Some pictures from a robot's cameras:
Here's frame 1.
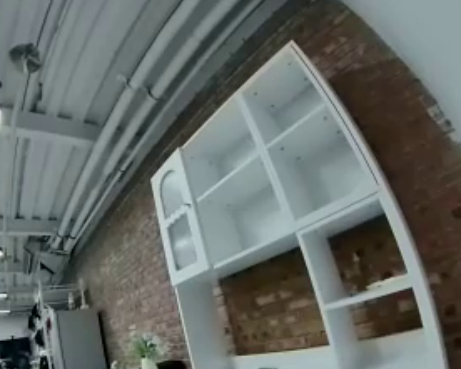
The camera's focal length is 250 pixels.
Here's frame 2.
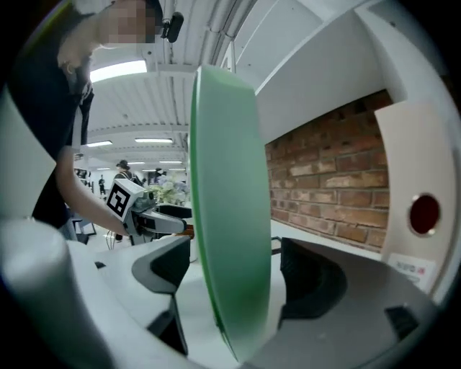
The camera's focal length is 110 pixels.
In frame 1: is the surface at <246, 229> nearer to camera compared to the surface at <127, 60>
yes
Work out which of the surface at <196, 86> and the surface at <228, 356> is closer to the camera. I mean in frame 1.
the surface at <228, 356>
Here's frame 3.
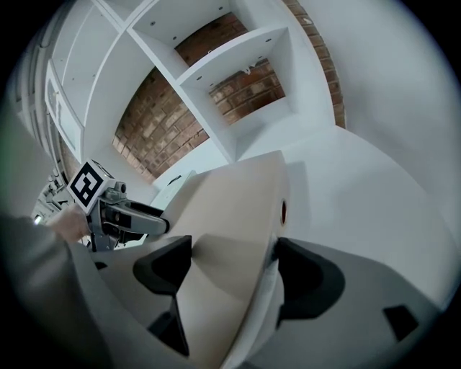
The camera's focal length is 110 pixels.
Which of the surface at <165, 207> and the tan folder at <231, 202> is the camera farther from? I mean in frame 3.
I'd go with the surface at <165, 207>.
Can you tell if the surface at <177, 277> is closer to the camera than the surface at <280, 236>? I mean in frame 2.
yes
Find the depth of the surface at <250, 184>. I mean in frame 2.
Estimated at 0.10 metres.
